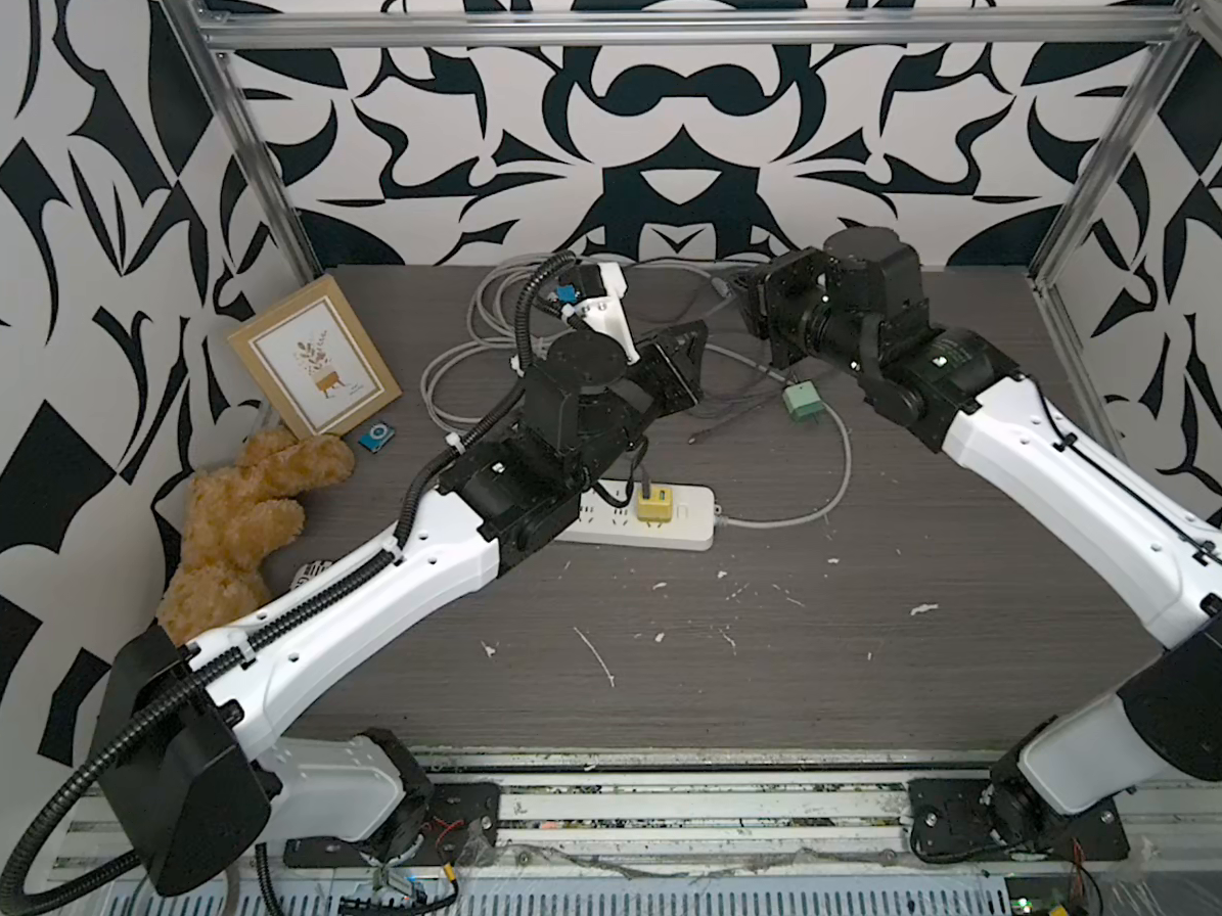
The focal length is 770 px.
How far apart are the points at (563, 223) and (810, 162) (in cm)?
37.8
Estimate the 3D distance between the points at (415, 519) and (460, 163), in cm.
73.0
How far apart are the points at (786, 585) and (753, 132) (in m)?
0.60
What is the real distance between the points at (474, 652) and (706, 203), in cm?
69.8
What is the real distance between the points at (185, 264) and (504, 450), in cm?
62.8
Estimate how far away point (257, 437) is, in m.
0.97
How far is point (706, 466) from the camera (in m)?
1.03
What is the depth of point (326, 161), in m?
1.10
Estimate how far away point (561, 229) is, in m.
1.21
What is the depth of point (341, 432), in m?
1.02
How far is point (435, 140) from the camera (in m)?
1.08
